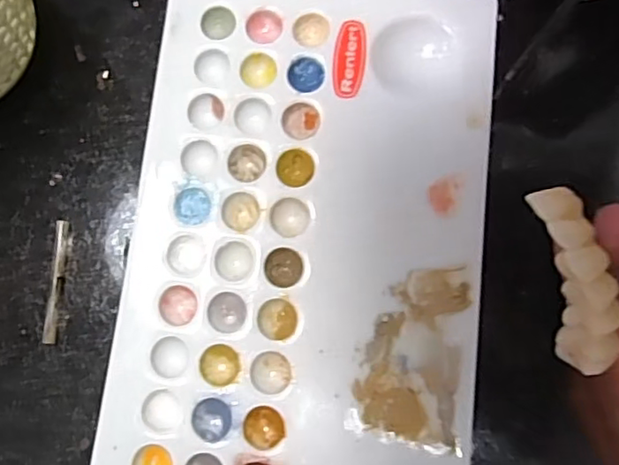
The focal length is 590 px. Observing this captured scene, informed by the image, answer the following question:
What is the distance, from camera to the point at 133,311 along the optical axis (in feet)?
0.505

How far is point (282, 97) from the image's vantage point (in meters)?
0.166

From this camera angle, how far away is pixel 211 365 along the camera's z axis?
156 mm

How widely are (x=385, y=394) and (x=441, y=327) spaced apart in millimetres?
22

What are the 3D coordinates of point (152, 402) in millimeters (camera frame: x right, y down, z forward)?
(-42, 45, 151)

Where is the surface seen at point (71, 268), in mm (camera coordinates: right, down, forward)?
(-70, 11, 165)

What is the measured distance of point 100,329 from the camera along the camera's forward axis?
0.163m

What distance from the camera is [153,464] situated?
15.0 cm

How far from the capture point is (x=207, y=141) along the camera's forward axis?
16.3 cm

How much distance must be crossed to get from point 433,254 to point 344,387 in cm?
4.2

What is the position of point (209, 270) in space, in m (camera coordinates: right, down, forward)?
(-0.028, 0.010, 0.157)

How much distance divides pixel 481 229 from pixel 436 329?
29 millimetres

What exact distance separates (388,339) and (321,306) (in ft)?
0.061

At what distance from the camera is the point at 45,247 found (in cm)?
16.5

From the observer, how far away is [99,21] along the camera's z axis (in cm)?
17.8

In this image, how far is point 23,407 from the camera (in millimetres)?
157

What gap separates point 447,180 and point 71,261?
10.8cm

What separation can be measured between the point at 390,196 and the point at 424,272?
0.022 meters
